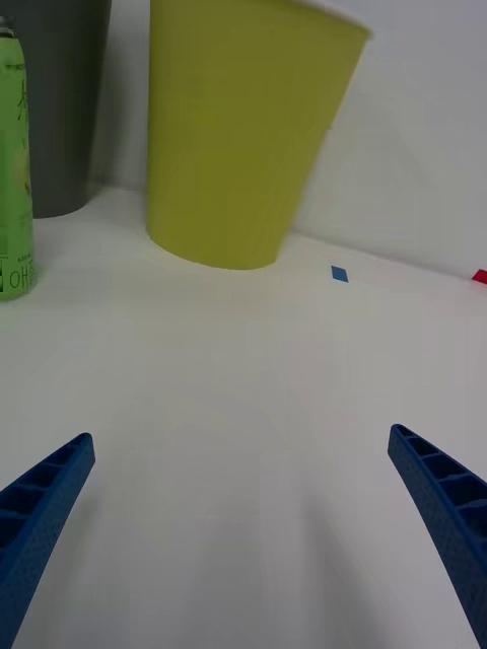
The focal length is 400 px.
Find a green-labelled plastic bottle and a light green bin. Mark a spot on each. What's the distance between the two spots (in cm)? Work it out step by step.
Green-labelled plastic bottle: pixel (15, 163), depth ≈ 24.1 cm
Light green bin: pixel (245, 127), depth ≈ 33.0 cm
Difference in the image plane ≈ 15.6 cm
Depth difference = 33.0 − 24.1 = 8.9 cm
Total distance = √(difference in the image plane² + depth difference²) = √(15.6² + 8.9²) = 18.0 cm
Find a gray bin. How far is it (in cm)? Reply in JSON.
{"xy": [56, 102], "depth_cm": 35.5}
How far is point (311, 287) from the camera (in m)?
0.432
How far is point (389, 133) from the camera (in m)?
0.483
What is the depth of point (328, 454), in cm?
24.2
